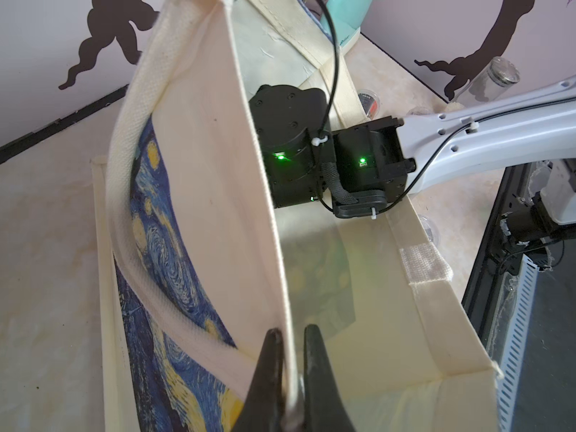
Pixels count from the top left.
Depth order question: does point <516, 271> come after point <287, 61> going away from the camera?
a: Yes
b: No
a
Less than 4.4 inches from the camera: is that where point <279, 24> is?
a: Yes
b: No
b
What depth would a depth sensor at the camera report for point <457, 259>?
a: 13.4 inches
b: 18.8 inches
b
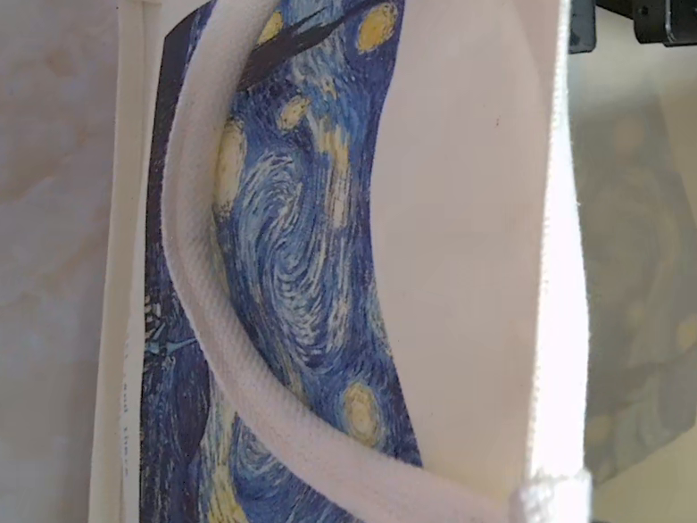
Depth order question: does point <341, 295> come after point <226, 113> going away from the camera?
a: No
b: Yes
a
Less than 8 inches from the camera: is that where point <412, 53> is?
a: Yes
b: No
a
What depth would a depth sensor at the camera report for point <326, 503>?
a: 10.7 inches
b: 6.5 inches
b
